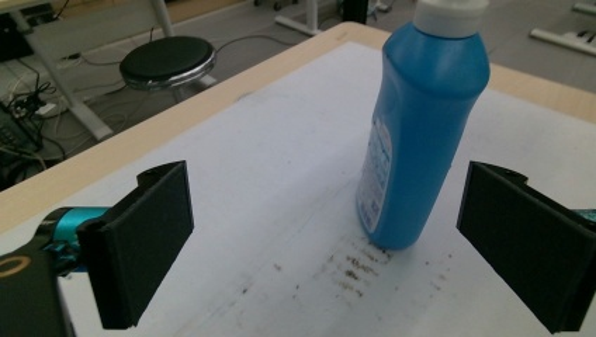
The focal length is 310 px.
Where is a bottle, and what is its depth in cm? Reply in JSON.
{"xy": [420, 127], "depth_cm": 17.0}
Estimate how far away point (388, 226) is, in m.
0.233
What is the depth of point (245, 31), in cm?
216.2
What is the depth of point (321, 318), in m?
0.222
